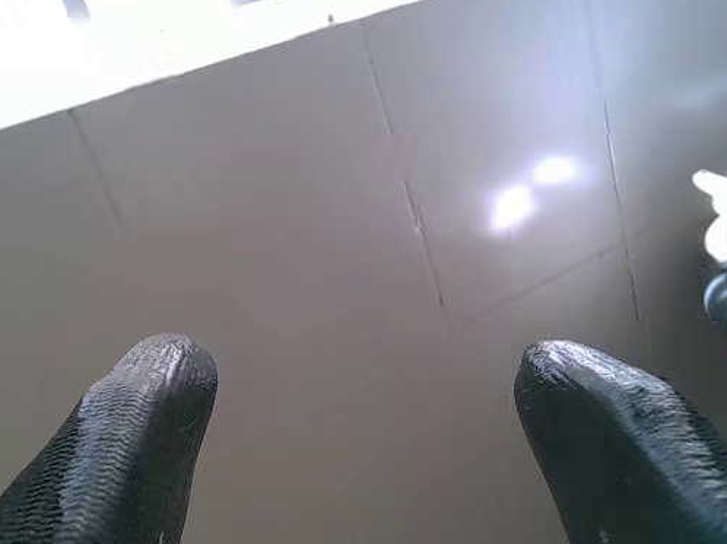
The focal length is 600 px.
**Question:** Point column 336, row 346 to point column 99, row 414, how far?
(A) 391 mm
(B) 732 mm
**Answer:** A

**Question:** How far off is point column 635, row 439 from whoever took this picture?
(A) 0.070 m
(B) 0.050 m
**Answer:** A

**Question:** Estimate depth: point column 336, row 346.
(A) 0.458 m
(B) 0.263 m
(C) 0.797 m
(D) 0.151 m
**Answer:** A

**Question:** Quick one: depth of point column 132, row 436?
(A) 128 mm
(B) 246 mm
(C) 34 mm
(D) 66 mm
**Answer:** D

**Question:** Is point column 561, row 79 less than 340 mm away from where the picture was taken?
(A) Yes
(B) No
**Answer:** B

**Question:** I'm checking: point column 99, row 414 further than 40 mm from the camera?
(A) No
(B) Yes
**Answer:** B

